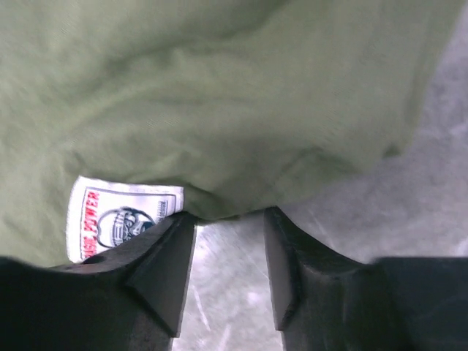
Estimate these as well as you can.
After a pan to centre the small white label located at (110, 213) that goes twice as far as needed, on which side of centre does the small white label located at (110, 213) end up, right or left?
Right

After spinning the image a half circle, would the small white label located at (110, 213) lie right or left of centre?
Right

